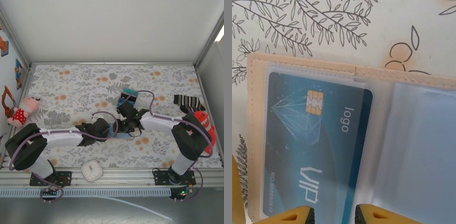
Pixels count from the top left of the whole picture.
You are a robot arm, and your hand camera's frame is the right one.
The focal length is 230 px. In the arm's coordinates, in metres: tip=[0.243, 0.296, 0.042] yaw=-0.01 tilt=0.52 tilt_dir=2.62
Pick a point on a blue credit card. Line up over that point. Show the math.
Blue credit card: pixel (315, 145)
Going straight down, the gripper lands at: (356, 192)
Gap right in the image ≈ -0.021 m
Gap up in the image ≈ 0.023 m
Image right, in the arm's axes = (cos(yaw), sin(yaw)) = (cos(-0.01), sin(-0.01)) = (1.000, -0.010)
Image up, in the arm's axes = (-sin(yaw), cos(yaw)) = (0.010, 1.000)
Move = gap right × image right + gap up × image up = -0.021 × (1.000, -0.010) + 0.023 × (0.010, 1.000) = (-0.021, 0.023) m
Target = tip + move = (0.243, 0.296) + (-0.021, 0.023) = (0.222, 0.319) m
Distance to move = √((-0.021)² + 0.023²) = 0.031 m
Lined up before the move (within 0.02 m)? 0.031 ≥ 0.02, so no
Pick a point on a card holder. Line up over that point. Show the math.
Card holder: pixel (258, 139)
Going straight down, the gripper lands at: (356, 192)
Gap right in the image ≈ -0.062 m
Gap up in the image ≈ 0.020 m
Image right, in the arm's axes = (cos(yaw), sin(yaw)) = (cos(-0.01), sin(-0.01)) = (1.000, -0.010)
Image up, in the arm's axes = (-sin(yaw), cos(yaw)) = (0.010, 1.000)
Move = gap right × image right + gap up × image up = -0.062 × (1.000, -0.010) + 0.020 × (0.010, 1.000) = (-0.062, 0.021) m
Target = tip + move = (0.243, 0.296) + (-0.062, 0.021) = (0.181, 0.317) m
Distance to move = √((-0.062)² + 0.021²) = 0.065 m
Lined up before the move (within 0.02 m)? 0.065 ≥ 0.02, so no
